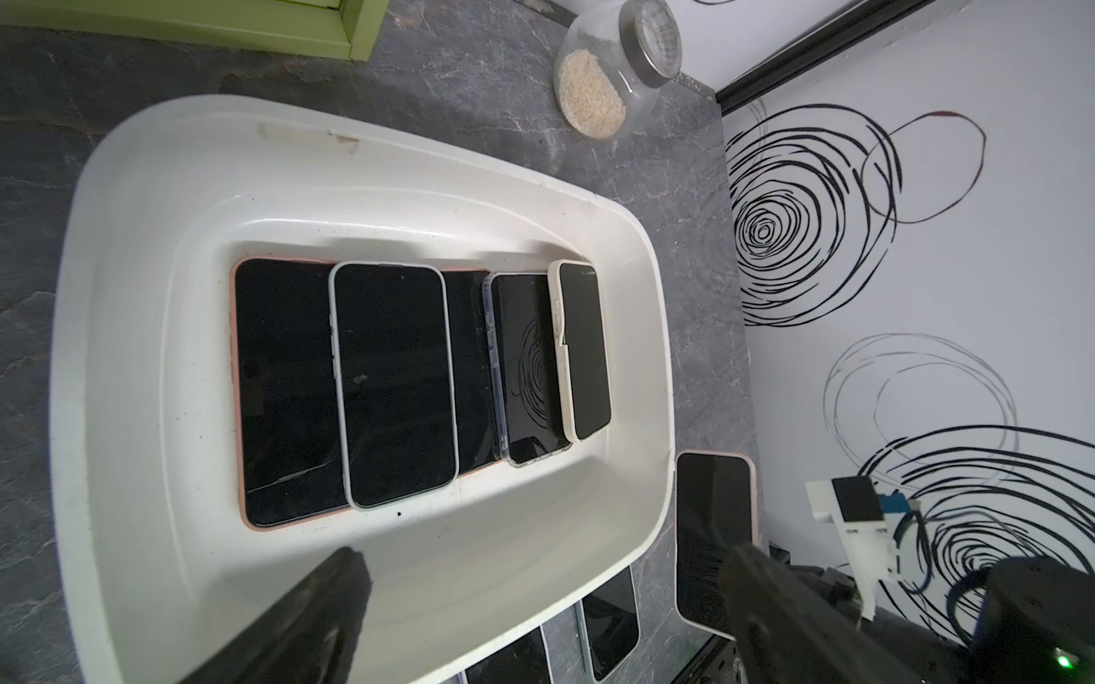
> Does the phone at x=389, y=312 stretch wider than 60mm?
yes
